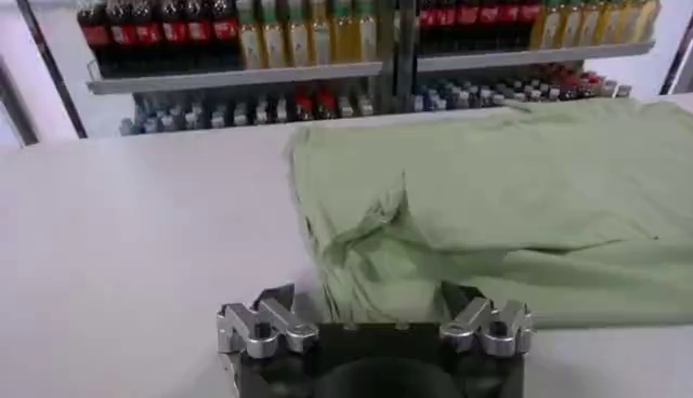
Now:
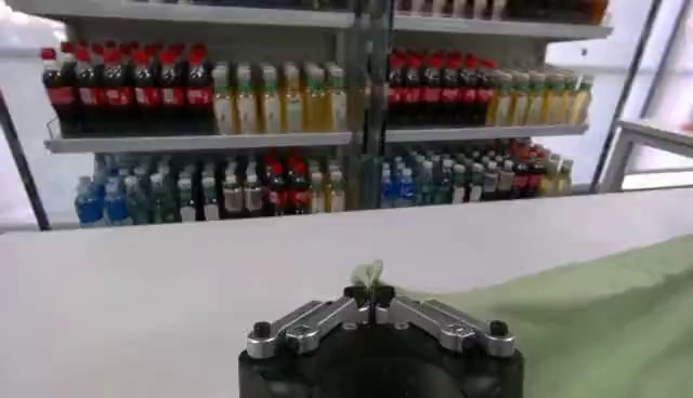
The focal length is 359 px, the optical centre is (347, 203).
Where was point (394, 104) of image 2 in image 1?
[427, 28]
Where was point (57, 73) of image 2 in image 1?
[91, 12]
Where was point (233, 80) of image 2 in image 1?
[258, 11]
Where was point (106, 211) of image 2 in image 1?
hidden
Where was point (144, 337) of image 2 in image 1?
[167, 213]
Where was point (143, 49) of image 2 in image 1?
out of view
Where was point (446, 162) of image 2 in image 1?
[484, 93]
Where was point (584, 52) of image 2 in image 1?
out of view
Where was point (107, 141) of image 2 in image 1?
[143, 80]
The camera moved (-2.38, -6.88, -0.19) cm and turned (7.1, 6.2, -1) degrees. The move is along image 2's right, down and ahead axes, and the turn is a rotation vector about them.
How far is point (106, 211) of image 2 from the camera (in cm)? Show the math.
Same point in image 1: hidden, so can't triangulate
Depth ≈ 109.2 cm
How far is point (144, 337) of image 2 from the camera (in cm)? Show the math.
Same point in image 1: (167, 213)
Lens distortion: small
Without the rotation = (167, 213) rotated by (-7.1, -6.2, 1) degrees = (112, 256)
Parallax in y = 256 - 337 = -81 px
Pixels from centre = 256 - 203 = 53 px
Depth = (focal length · move down - pixels from centre · move ahead) / parallax = (359 · (-6.88) - 53 · (-0.19)) / (-81) = (-2469.92 - (-10.07)) / (-81) = -2459.85 / (-81) = 30.4 cm
